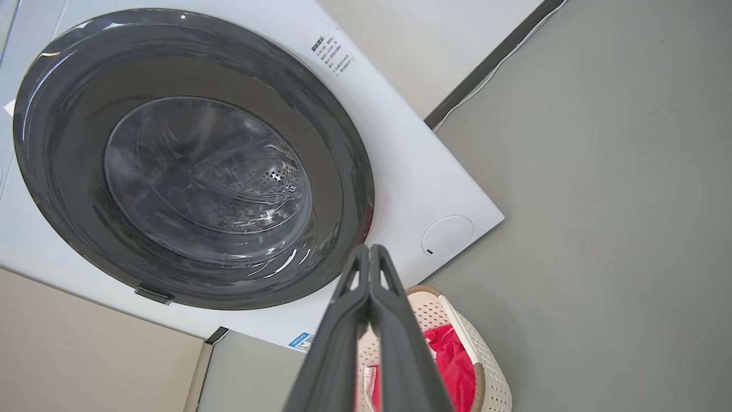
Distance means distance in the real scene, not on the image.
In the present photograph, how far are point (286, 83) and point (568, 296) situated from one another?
0.510 m

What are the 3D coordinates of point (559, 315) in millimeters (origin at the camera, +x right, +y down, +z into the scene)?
(298, 134, 421)

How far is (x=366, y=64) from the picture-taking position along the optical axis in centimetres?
38.2

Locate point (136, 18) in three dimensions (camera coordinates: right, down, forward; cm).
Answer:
(-25.1, -23.1, 29.2)

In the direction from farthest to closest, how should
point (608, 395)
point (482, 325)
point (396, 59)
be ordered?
point (396, 59) > point (482, 325) > point (608, 395)

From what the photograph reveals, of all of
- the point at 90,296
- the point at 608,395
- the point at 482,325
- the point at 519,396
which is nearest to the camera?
the point at 608,395

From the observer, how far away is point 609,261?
1.321 ft

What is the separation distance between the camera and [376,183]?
0.487m

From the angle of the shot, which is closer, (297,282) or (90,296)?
(297,282)

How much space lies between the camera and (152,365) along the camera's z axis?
1.309 meters

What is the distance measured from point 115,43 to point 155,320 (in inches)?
60.33

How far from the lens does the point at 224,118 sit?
0.417 metres

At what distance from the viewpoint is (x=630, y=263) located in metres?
0.380

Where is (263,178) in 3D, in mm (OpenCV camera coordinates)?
(-182, -88, 501)

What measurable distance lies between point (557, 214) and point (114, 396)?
1.767 metres

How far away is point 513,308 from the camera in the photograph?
481mm

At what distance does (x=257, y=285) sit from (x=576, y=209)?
61.3 centimetres

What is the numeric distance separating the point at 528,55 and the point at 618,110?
391 mm

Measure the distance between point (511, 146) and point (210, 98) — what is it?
0.633m

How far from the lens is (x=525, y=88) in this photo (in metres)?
0.727

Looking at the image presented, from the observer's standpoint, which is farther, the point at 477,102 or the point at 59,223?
the point at 477,102

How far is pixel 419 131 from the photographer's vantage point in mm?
442

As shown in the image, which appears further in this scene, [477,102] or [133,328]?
[133,328]
